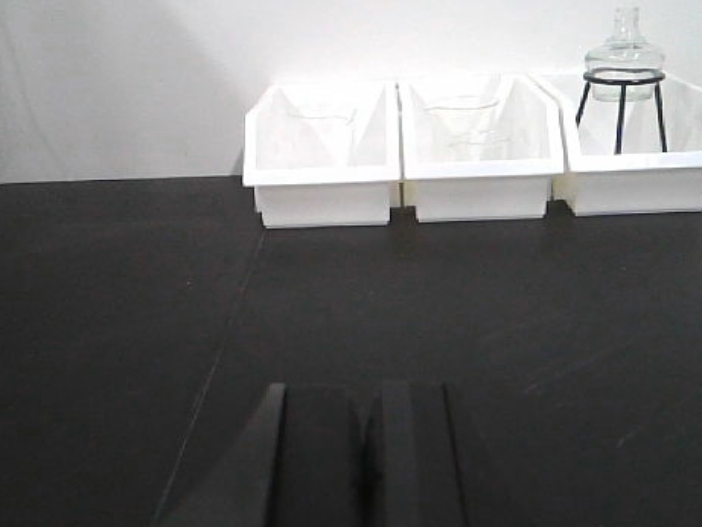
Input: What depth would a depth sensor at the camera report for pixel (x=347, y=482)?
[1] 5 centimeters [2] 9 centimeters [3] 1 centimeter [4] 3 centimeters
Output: 2
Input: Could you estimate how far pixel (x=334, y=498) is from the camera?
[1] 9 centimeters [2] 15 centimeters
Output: 1
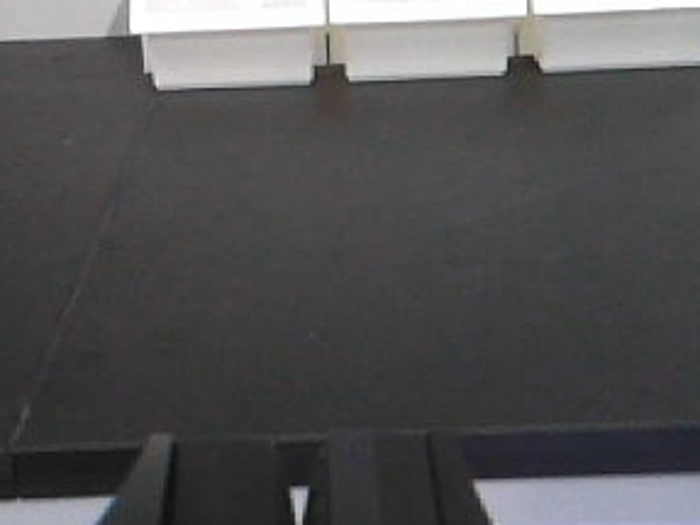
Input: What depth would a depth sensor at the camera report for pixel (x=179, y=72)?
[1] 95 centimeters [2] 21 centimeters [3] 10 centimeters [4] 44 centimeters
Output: 1
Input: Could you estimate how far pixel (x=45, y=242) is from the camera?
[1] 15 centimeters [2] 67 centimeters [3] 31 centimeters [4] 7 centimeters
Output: 2
